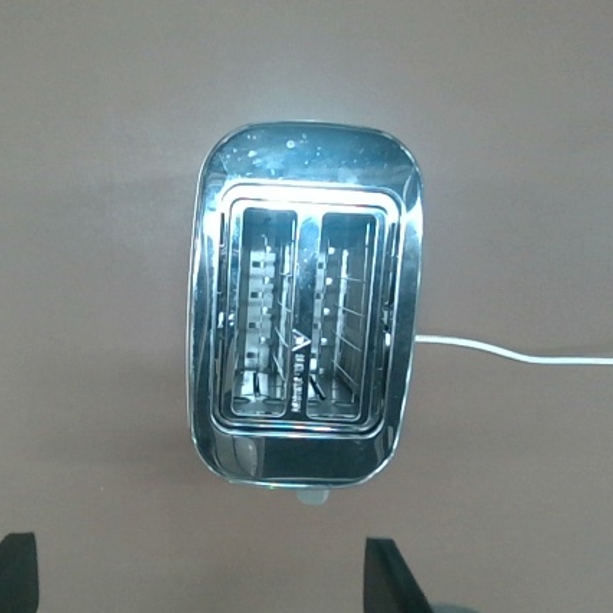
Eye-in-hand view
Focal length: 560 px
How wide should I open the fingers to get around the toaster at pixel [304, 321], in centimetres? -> 15.3 centimetres
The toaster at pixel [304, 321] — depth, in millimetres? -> 375 millimetres
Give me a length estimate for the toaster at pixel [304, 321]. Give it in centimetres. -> 24.6 centimetres
